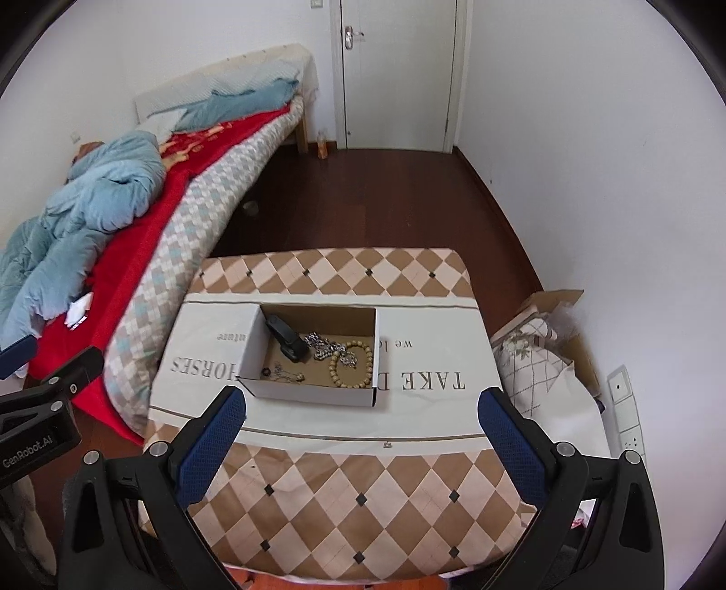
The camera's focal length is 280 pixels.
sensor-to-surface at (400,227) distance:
134 centimetres
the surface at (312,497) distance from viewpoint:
30 centimetres
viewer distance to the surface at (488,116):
126 centimetres
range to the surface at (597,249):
64 centimetres
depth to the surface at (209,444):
8 centimetres
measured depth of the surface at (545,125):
78 centimetres
